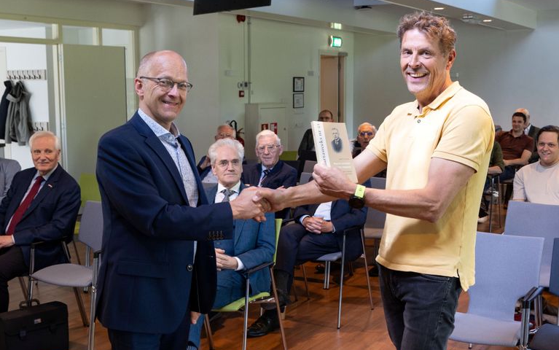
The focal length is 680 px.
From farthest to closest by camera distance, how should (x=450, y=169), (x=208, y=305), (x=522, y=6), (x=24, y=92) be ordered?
1. (x=522, y=6)
2. (x=24, y=92)
3. (x=208, y=305)
4. (x=450, y=169)

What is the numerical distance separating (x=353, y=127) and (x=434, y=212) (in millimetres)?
12943

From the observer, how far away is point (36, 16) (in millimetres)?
8294

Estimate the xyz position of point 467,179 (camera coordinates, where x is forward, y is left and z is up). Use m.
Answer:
(2.10, -0.58, -0.01)

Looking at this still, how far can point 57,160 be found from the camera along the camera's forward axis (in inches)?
191

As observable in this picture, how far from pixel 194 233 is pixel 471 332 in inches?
73.0

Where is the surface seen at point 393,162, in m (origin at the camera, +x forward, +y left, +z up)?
(2.32, -0.39, 0.04)

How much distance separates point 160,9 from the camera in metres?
9.82

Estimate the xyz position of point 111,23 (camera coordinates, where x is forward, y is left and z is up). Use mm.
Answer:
(9443, 2350, 2111)

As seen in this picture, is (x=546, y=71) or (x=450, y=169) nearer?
(x=450, y=169)

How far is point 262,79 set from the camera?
1108 cm

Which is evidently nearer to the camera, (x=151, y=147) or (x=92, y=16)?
(x=151, y=147)

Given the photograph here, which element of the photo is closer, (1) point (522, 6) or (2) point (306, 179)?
(2) point (306, 179)

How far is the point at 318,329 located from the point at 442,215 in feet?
9.94

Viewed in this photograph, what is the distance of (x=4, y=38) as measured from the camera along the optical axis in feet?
27.2

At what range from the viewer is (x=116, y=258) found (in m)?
2.30

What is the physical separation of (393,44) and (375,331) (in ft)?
33.1

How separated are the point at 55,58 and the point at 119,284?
7.26m

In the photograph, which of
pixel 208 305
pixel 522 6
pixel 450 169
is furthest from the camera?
pixel 522 6

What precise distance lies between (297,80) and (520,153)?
4.12 metres

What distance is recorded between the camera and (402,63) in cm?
218

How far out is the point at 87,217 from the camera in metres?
4.79

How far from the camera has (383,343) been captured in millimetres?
4684
